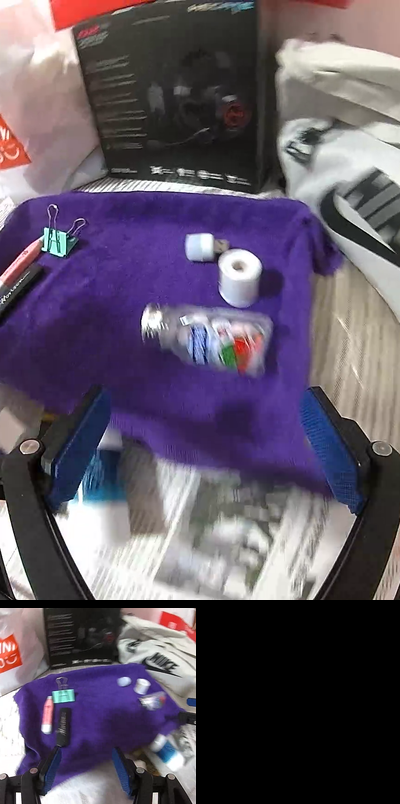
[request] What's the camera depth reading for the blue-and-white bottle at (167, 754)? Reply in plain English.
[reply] Close to 151 mm.
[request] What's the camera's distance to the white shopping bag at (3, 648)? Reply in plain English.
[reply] That's 143 mm.
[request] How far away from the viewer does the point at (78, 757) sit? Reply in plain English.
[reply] Somewhere near 161 mm.
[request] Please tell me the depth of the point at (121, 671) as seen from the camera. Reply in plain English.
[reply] It's 305 mm away.
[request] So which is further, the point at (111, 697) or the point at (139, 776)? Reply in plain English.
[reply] That would be the point at (111, 697).
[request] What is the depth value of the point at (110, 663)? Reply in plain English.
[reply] Its depth is about 369 mm.
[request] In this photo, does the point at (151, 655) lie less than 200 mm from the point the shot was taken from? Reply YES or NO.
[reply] NO.
